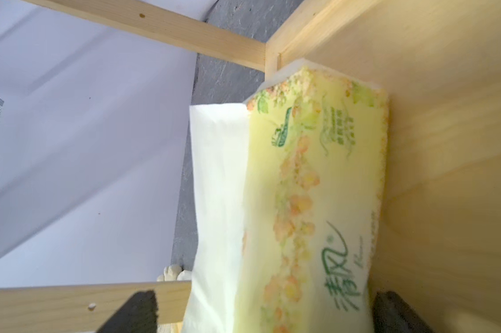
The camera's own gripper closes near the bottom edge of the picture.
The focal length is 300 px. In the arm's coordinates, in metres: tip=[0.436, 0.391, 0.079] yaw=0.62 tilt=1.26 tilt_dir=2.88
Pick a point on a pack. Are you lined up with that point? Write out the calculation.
Pack: at (313, 228)
Spot straight below the gripper: (376, 304)
Error right in the picture: about 0.024 m, after correcting for the viewing angle (in raw pixels, the point is left of the landing spot)
Error up in the picture: about 0.022 m
Picture right, in the arm's axes = (cos(yaw), sin(yaw)) = (cos(0.62), sin(0.62)) = (0.814, 0.581)
Picture up, in the arm's axes = (-sin(yaw), cos(yaw)) = (-0.581, 0.814)
Move = error right * picture right + error up * picture up = 0.024 * (0.814, 0.581) + 0.022 * (-0.581, 0.814) = (0.007, 0.032) m
Goal = tip + move = (0.436, 0.391) + (0.007, 0.032) = (0.443, 0.423) m
Length of the move = sqrt(0.007^2 + 0.032^2) = 0.033 m
Lined up (within 0.02 m)? 0.033 >= 0.02, so no
